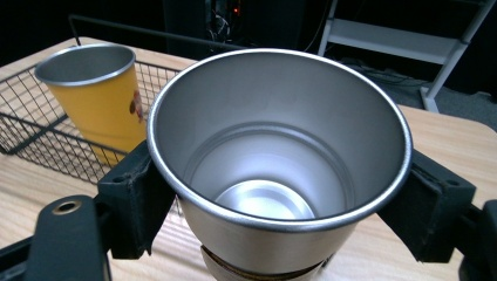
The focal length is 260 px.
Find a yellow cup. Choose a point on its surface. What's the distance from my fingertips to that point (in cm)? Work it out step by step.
Where the fingertips would meet: at (268, 160), depth ≈ 11.2 cm
Yellow cup: at (87, 73), depth ≈ 27.0 cm
Ahead = object depth - fingertip depth = 27.0 - 11.2 = 15.8 cm
Right of the fingertips ≈ -18.1 cm
Down from the fingertips ≈ -8.1 cm
Distance = √(ahead² + right² + down²) = √(15.8² + (-18.1)² + (-8.1)²) = 25.4 cm
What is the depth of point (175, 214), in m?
0.25
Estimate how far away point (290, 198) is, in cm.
12.6
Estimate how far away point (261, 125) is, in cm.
11.9
